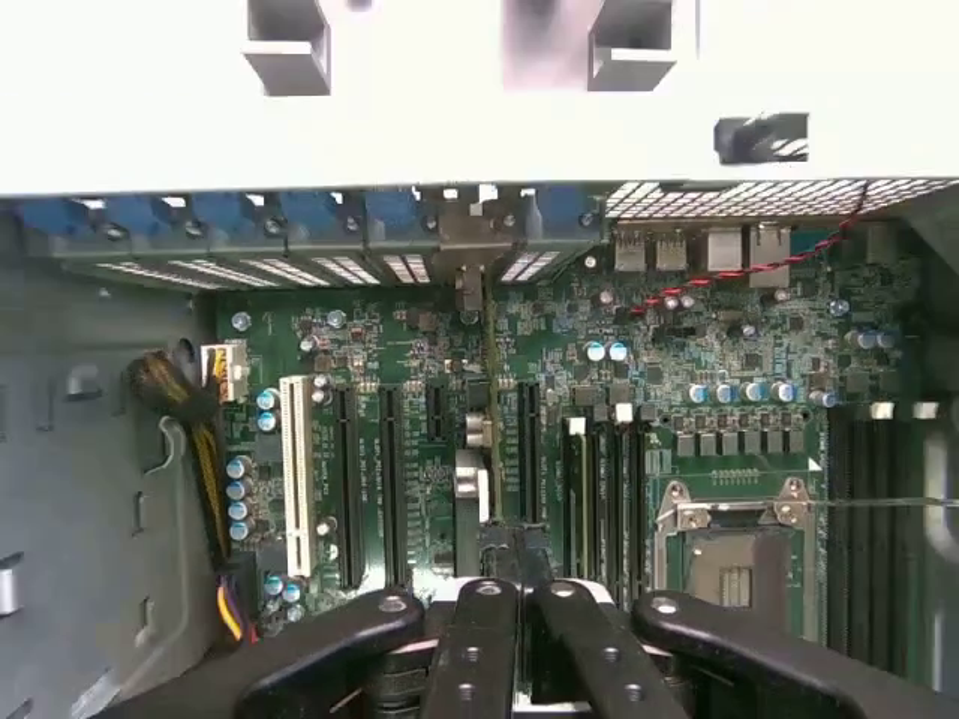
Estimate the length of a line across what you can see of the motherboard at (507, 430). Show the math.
True span ≈ 27.6 cm
Opposite edges: (225, 427), (827, 434)
Span in pixels = √((827 - 225)² + (434 - 427)²) = 602 px
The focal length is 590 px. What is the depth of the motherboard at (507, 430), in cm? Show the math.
Depth = focal length × true span / span in pixels = 590 × 27.6 / 602 = 27.0 cm
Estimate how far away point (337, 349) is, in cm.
26.2
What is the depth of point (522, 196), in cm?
15.4
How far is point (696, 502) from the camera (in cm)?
27.0
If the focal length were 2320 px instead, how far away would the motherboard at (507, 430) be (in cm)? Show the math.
Depth = focal length × true span / span in pixels = 2320 × 27.6 / 602 = 106.4 cm
